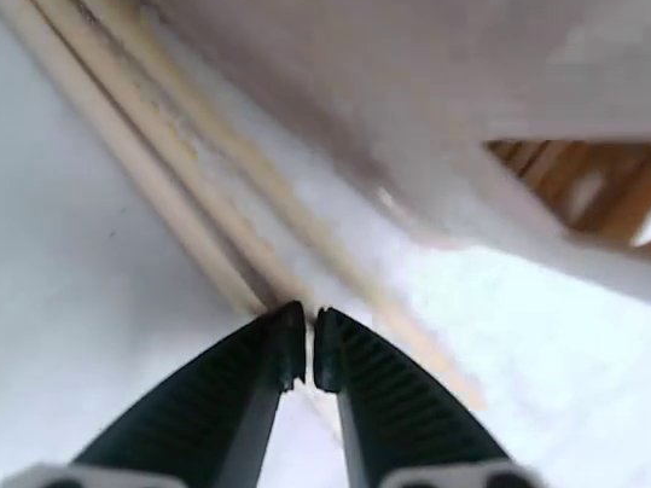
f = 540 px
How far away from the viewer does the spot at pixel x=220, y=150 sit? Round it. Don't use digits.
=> Fourteen centimetres
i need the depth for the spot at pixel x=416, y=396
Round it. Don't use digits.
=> Ten centimetres
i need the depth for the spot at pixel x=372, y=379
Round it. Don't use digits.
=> Eleven centimetres
